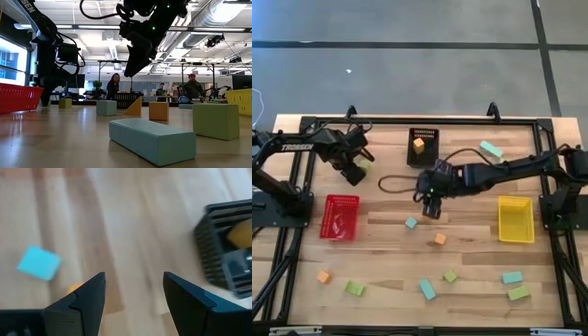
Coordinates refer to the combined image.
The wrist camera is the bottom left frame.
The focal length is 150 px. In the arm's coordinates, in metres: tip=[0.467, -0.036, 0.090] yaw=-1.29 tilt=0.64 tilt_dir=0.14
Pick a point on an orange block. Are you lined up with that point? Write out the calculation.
Orange block: pixel (247, 234)
Going straight down, the gripper lands at: (122, 285)
Offset right in the image ≈ 0.174 m
Offset up in the image ≈ 0.072 m
Image right, in the arm's axes = (cos(yaw), sin(yaw)) = (cos(-1.29), sin(-1.29)) = (0.277, -0.961)
Image up, in the arm's axes = (-sin(yaw), cos(yaw)) = (0.961, 0.277)
Move = offset right * image right + offset up * image up = 0.174 * (0.277, -0.961) + 0.072 * (0.961, 0.277) = (0.117, -0.147) m
Target = tip + move = (0.467, -0.036) + (0.117, -0.147) = (0.584, -0.183) m
Length of the move = sqrt(0.117^2 + (-0.147)^2) = 0.188 m
Lined up (within 0.02 m)? 0.188 >= 0.02, so no
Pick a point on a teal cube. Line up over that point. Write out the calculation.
Teal cube: pixel (38, 262)
Going straight down, the gripper lands at: (122, 285)
Offset right in the image ≈ -0.097 m
Offset up in the image ≈ 0.022 m
Image right, in the arm's axes = (cos(yaw), sin(yaw)) = (cos(-1.29), sin(-1.29)) = (0.277, -0.961)
Image up, in the arm's axes = (-sin(yaw), cos(yaw)) = (0.961, 0.277)
Move = offset right * image right + offset up * image up = -0.097 * (0.277, -0.961) + 0.022 * (0.961, 0.277) = (-0.006, 0.099) m
Target = tip + move = (0.467, -0.036) + (-0.006, 0.099) = (0.461, 0.063) m
Length of the move = sqrt((-0.006)^2 + 0.099^2) = 0.099 m
Lined up already (within 0.02 m)? 0.099 >= 0.02, so no
